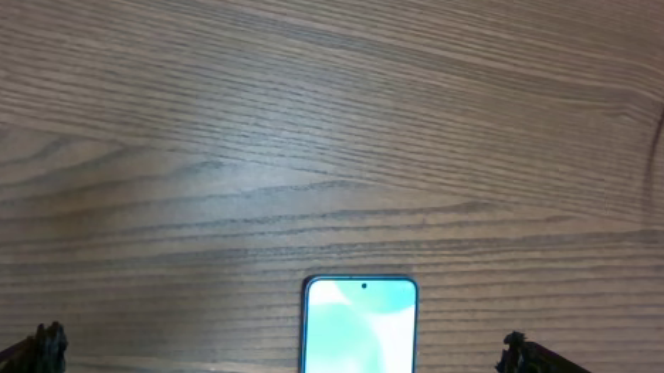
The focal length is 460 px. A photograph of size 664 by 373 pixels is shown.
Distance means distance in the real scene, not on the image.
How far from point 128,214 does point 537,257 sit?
28.0cm

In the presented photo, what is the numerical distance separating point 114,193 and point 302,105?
0.405 ft

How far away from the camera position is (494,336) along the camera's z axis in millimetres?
331

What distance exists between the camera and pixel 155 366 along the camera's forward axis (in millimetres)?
255

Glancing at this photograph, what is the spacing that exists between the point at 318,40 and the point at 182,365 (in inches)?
8.41

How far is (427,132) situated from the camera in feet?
1.036

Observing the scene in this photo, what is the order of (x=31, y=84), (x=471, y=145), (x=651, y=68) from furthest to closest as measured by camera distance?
(x=651, y=68) → (x=471, y=145) → (x=31, y=84)

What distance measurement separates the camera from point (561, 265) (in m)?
0.351

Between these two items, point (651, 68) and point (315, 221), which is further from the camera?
point (651, 68)

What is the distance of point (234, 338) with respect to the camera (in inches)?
10.65

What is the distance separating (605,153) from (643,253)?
0.085 metres

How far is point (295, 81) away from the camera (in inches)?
11.26

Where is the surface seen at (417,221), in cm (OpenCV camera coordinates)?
(5.6, 2.4, 31.2)

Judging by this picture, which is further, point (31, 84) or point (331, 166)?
point (331, 166)

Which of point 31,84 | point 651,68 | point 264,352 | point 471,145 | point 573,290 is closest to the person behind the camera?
point 31,84

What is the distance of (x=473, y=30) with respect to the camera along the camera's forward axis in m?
0.329

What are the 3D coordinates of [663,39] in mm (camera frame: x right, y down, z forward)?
(256, -115, 385)

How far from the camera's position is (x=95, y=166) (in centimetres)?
24.6

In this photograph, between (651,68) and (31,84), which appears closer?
(31,84)

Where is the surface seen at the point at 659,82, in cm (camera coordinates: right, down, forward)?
(25.2, -8.0, 38.3)

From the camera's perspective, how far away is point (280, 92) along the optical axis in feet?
0.928

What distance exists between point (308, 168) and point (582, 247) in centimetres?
21.8

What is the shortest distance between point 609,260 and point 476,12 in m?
0.210
